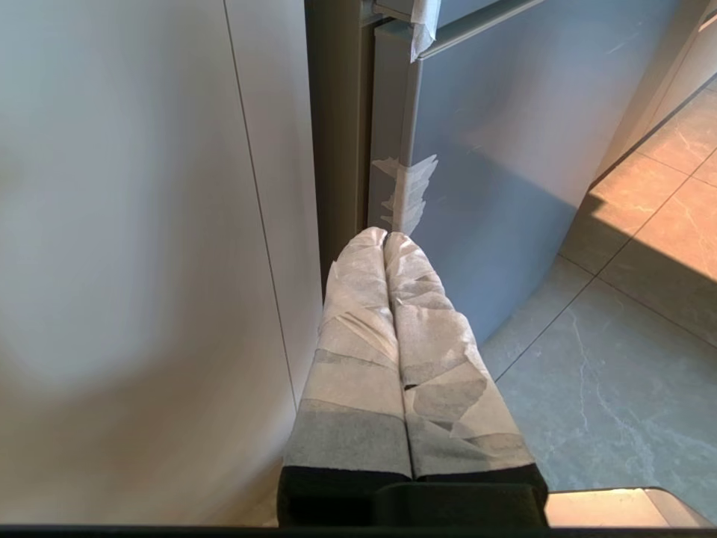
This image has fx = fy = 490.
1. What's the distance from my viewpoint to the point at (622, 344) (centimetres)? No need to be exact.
112
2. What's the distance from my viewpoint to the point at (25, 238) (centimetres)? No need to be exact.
28
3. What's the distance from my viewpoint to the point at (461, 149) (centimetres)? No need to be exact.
46
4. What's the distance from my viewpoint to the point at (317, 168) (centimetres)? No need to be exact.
47
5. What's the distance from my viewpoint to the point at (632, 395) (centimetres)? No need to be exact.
103
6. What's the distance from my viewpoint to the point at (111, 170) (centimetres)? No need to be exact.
29
